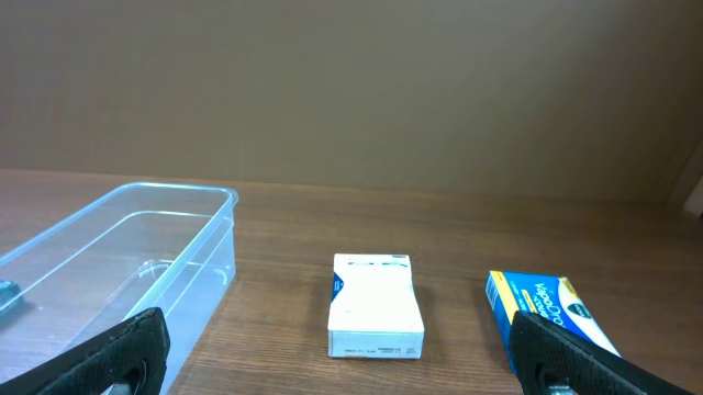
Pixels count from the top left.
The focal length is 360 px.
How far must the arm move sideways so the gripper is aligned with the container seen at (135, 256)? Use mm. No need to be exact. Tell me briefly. That's 239mm left.
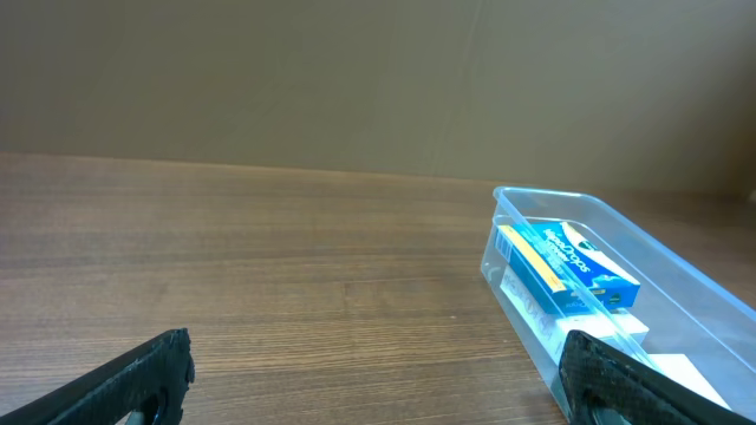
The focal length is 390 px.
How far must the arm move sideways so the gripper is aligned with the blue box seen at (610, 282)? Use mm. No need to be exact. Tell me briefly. That's 197mm right.
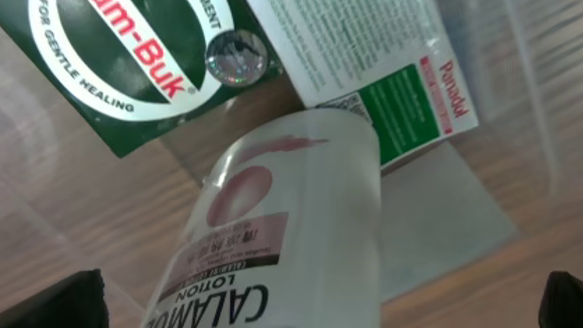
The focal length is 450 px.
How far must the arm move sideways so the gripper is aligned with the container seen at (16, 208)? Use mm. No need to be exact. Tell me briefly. That's 125mm left.
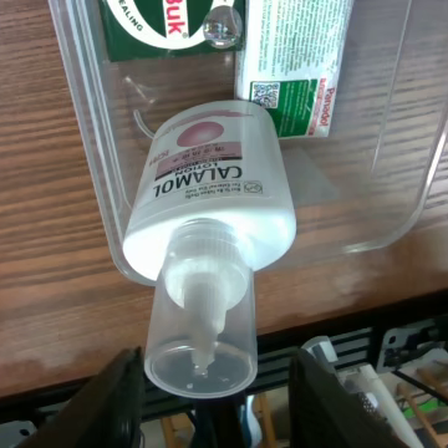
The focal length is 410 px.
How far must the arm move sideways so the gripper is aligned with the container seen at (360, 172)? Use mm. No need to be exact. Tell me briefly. That's 98mm right.
